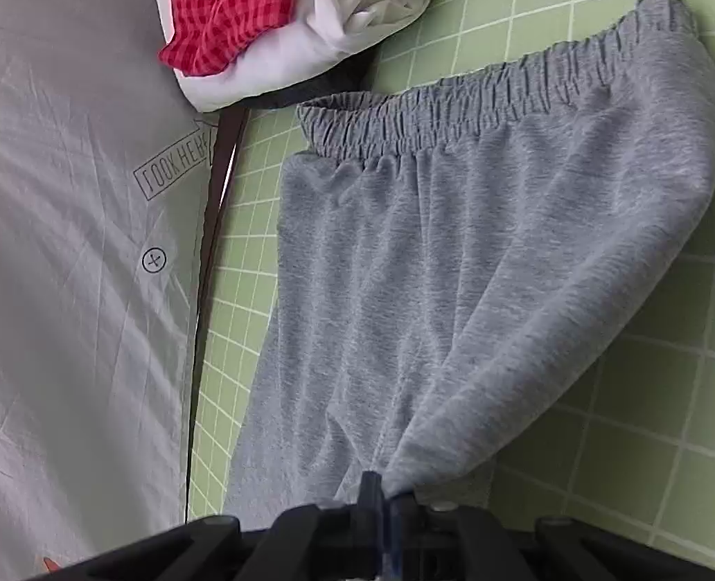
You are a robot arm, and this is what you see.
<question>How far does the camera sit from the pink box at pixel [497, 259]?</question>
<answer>Not in this picture.</answer>
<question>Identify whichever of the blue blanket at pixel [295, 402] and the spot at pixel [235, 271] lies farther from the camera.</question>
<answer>Not in frame.</answer>
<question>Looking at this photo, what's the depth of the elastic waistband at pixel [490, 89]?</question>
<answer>~27.0 cm.</answer>
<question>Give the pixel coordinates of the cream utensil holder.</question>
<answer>Not visible.</answer>
